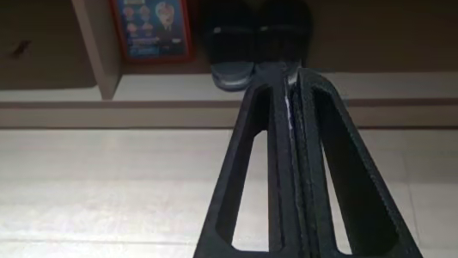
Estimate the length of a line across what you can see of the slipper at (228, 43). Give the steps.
True size: about 9.6 cm
Edges: (204, 43), (253, 43)
Size in pixels = 253 - 204 = 49 px
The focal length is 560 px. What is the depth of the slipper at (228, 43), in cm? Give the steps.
Depth = focal length * true size / size in pixels = 560 * 9.6 / 49 = 109.7 cm
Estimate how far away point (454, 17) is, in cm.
114.2
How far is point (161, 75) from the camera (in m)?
1.07
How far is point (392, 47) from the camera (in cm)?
109.0
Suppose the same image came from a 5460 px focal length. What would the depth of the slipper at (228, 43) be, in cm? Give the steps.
Depth = focal length * true size / size in pixels = 5460 * 9.6 / 49 = 1069.7 cm
